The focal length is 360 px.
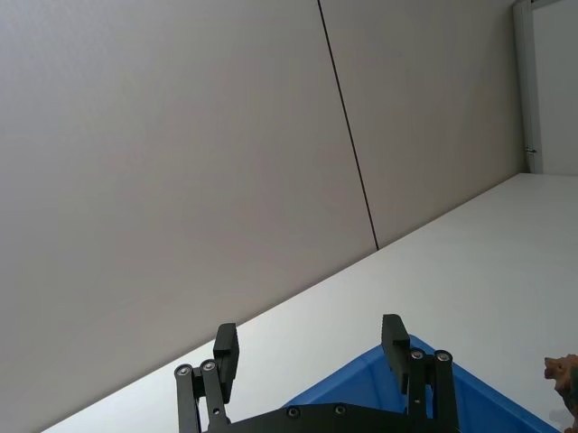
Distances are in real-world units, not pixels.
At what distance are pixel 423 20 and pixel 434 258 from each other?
1.347 feet

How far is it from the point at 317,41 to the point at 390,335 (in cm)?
49.4

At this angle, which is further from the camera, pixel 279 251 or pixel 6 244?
pixel 279 251

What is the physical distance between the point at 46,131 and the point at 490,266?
61.3 centimetres

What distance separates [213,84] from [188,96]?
3.9 cm

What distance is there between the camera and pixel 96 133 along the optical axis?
435 millimetres

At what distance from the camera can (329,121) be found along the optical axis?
57.2cm

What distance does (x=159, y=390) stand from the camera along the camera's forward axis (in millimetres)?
461

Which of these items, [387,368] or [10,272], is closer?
[387,368]

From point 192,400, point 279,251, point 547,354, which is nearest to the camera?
point 192,400

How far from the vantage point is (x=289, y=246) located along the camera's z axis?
578 millimetres

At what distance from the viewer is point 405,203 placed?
2.205ft

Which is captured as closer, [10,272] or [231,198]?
[10,272]

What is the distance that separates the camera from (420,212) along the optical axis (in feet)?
2.274

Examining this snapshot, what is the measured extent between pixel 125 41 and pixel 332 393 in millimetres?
455

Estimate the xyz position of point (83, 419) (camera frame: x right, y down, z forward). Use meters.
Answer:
(-0.263, 0.265, 0.448)

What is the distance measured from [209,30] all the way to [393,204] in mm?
421

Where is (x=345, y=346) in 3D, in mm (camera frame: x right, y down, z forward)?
(69, 171, 446)

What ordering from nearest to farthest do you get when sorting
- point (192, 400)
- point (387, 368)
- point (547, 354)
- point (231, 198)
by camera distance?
point (192, 400) < point (387, 368) < point (547, 354) < point (231, 198)

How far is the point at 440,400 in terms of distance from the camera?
5.44 inches

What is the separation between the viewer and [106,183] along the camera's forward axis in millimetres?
445

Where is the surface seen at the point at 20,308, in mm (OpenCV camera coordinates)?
(-320, 115, 418)

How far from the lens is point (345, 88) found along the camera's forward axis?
1.891ft
